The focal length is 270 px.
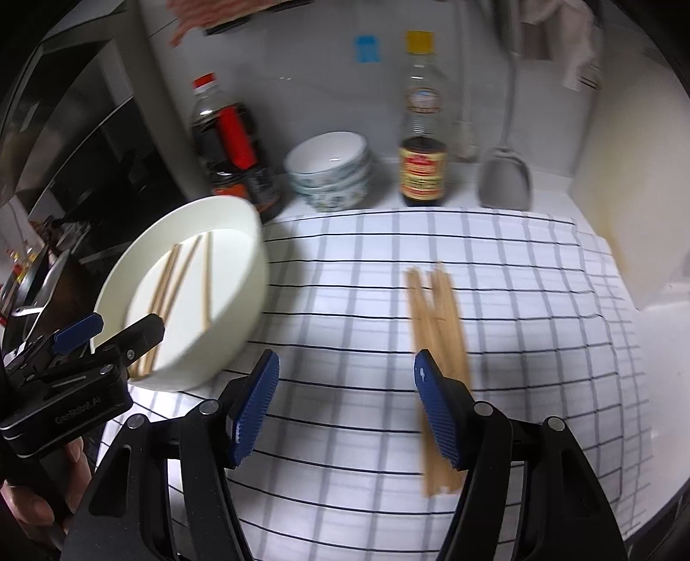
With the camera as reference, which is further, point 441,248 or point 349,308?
point 441,248

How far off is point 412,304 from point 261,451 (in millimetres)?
216

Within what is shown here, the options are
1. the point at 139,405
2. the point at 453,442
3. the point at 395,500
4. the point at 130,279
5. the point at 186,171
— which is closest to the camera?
the point at 453,442

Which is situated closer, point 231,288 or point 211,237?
point 231,288

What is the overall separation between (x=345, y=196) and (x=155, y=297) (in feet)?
1.03

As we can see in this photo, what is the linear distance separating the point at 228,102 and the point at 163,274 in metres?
0.28

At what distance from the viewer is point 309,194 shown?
1.114 ft

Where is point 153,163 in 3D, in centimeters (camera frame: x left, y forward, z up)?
(32.8, 32.1, 22.3)

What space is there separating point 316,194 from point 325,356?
0.21m

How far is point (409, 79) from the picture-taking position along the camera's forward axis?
22.7cm

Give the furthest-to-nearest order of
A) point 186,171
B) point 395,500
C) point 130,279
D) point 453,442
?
point 186,171, point 130,279, point 395,500, point 453,442

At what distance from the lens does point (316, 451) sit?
208 mm

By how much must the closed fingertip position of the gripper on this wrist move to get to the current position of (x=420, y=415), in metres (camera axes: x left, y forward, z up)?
(-0.065, 0.086, -0.072)

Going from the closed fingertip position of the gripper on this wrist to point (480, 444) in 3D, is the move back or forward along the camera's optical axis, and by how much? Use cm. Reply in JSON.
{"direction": "back", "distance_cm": 6.9}

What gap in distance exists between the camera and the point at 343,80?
29.5 centimetres

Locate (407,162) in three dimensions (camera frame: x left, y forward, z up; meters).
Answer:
(-0.081, 0.317, 0.175)

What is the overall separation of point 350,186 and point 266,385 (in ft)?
0.97

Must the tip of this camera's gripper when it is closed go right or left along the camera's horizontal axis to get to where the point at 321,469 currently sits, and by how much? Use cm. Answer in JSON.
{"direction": "left", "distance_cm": 2.3}

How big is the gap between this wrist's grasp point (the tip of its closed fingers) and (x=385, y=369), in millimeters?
128

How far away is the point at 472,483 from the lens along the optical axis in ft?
0.15

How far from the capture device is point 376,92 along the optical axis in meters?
0.31

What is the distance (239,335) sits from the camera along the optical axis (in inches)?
10.04

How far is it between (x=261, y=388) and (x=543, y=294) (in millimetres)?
318

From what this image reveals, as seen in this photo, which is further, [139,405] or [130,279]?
[130,279]

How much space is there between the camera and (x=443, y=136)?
286mm

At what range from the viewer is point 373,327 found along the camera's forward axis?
0.903 ft

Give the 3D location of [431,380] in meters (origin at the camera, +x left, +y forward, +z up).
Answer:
(-0.032, 0.094, -0.033)
